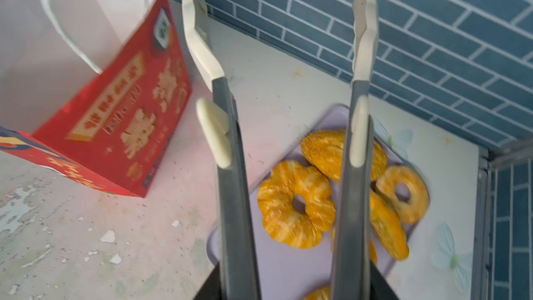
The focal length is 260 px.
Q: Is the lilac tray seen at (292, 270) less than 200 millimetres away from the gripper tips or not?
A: Nope.
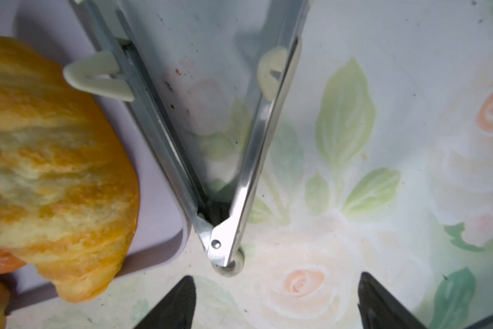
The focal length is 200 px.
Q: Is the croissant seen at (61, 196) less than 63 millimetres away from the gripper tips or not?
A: Nope.
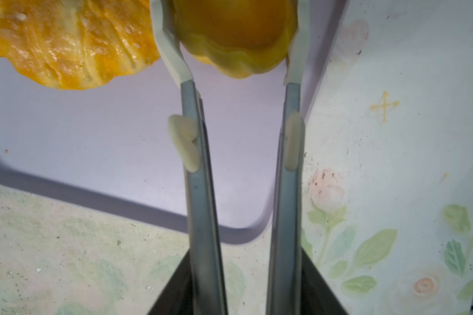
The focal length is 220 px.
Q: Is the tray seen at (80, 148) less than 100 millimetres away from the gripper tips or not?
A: Nope.
